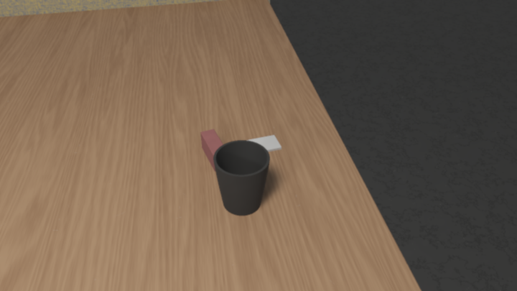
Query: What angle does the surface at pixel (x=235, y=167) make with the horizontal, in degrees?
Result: 83
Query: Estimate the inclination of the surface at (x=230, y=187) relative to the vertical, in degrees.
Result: 6
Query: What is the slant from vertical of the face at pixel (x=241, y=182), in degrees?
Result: 5
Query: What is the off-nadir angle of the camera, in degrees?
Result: 52
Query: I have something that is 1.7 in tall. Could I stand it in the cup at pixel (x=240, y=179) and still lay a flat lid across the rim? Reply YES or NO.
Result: YES
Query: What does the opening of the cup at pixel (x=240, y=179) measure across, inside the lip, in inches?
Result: 2.6
